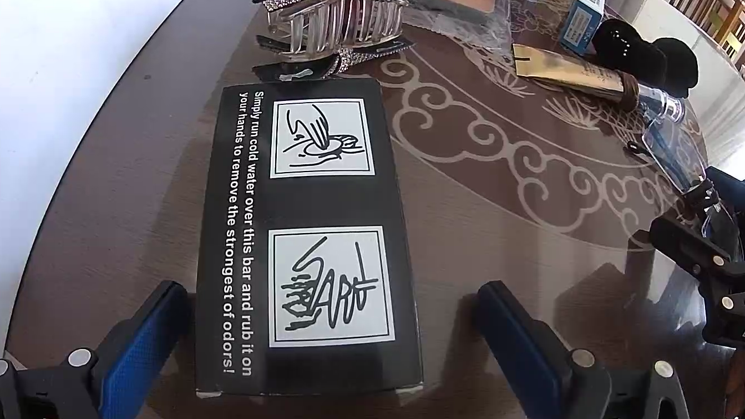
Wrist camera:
Give me the width of the black printed cardboard box, please. 0.060 m
How far does the camera sit from the black printed cardboard box? 0.096 m
